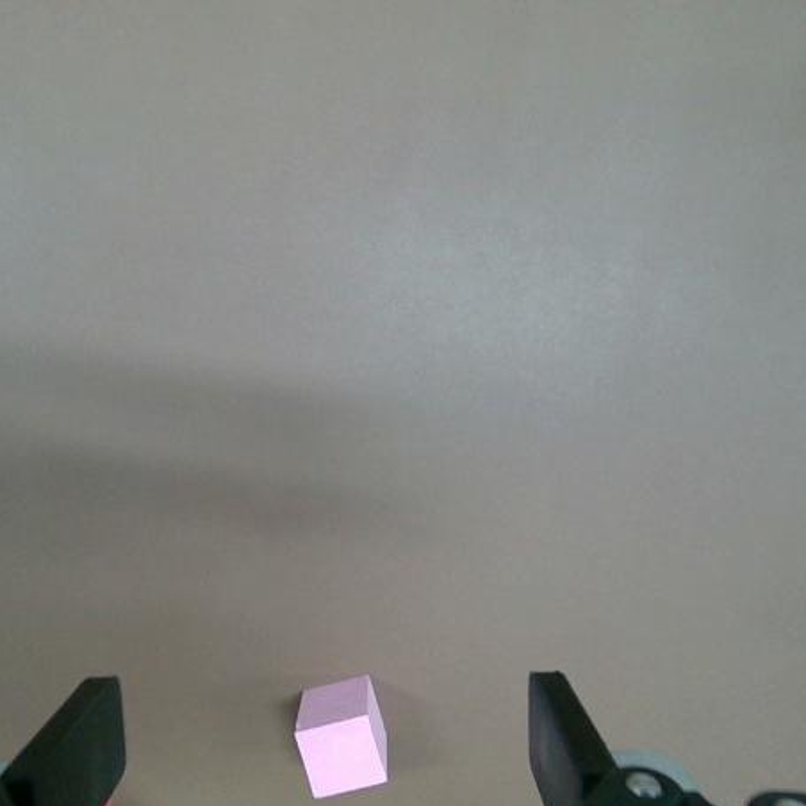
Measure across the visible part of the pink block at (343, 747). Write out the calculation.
Physical span ≈ 8.2 cm
Edges: (328, 684), (354, 788)
Span in pixels = √((354 - 328)² + (788 - 684)²) = 107 px
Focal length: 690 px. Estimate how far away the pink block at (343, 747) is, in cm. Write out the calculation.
Depth = focal length · physical span / span in pixels = 690 · 8.2 / 107 = 52.9 cm
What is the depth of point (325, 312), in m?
0.548
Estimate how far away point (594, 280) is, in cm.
54.3
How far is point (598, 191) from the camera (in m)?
0.533
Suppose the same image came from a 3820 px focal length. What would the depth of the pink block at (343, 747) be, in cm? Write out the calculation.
Depth = focal length · physical span / span in pixels = 3820 · 8.2 / 107 = 292.7 cm
